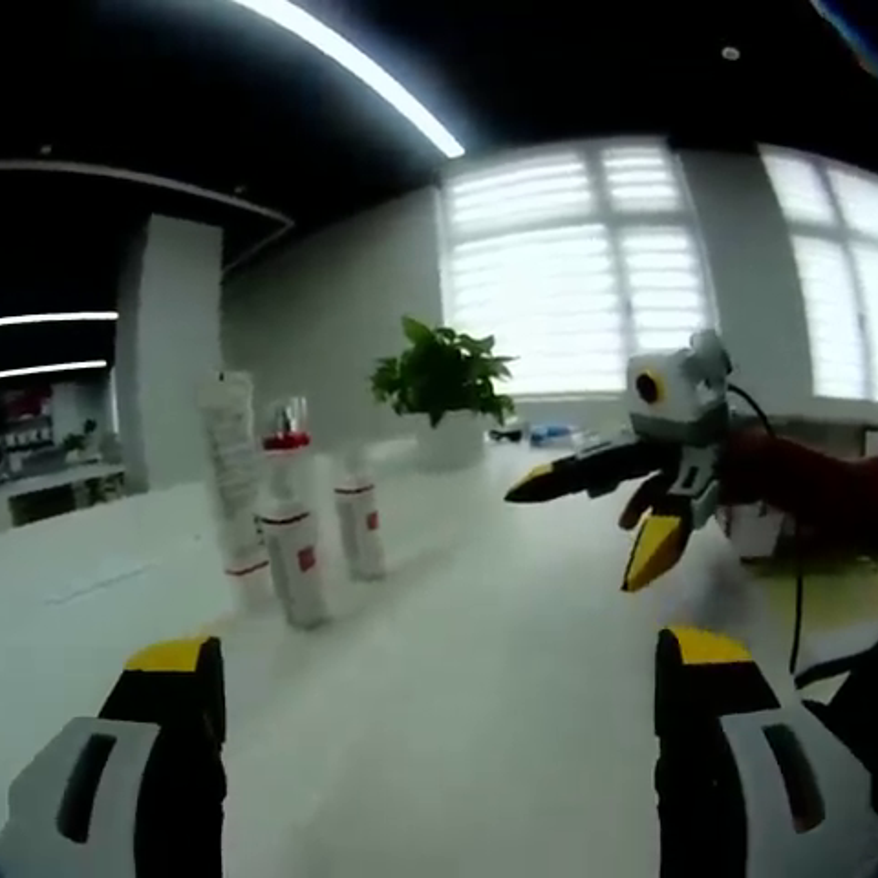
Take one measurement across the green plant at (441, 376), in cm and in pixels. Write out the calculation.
Actual size ≈ 30.6 cm
Edges: (379, 361), (495, 389)
Size in pixels = √((495 − 379)² + (389 − 361)²) = 119 px
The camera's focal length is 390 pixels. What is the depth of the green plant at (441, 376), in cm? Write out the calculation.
Distance from the camera = focal length × actual size ÷ size in pixels = 390 × 30.6 ÷ 119 = 100.3 cm
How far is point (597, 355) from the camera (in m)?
2.102
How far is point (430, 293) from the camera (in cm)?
250.0
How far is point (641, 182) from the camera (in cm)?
171.4
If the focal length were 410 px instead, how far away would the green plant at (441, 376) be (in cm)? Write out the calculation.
Distance from the camera = focal length × actual size ÷ size in pixels = 410 × 30.6 ÷ 119 = 105.4 cm
